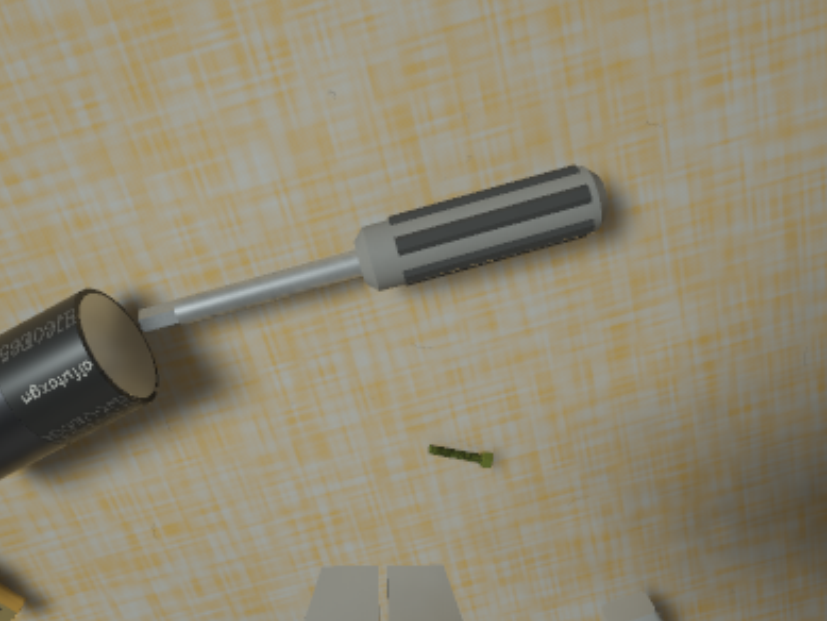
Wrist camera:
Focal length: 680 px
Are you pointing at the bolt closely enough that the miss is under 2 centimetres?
no
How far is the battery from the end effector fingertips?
I'd put it at 11.7 centimetres.
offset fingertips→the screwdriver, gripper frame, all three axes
1.0 centimetres right, 2.1 centimetres up and 9.8 centimetres forward from the fingertips.
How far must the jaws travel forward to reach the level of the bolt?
About 11.4 centimetres.
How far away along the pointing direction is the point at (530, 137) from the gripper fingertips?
About 11.8 centimetres, forward only.
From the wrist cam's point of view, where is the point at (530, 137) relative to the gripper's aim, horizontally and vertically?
It needs 3.9 centimetres right and 4.5 centimetres up.
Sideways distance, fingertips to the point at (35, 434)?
That's 8.3 centimetres left.
